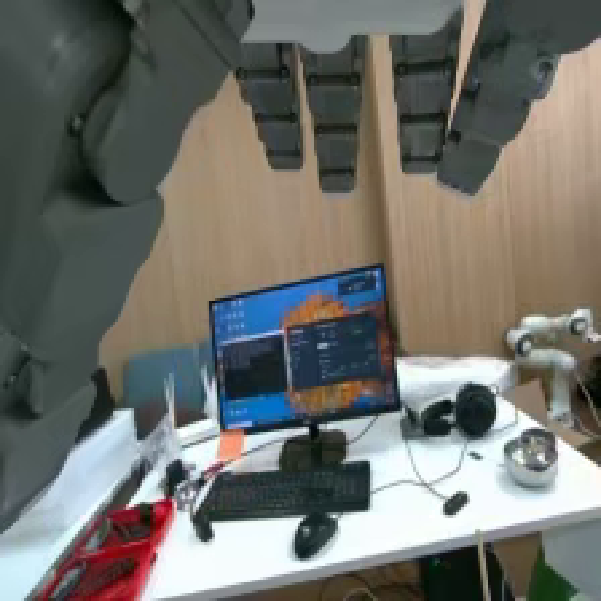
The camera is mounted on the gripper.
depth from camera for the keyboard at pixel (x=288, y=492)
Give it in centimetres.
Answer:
94.3
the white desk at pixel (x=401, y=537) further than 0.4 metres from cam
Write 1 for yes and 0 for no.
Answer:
1
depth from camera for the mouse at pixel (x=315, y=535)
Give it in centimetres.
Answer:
76.2
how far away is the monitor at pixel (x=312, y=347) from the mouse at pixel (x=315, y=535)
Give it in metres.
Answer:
0.429
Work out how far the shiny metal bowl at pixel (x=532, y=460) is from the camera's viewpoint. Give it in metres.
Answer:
0.810
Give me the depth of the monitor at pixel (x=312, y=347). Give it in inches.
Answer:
43.4
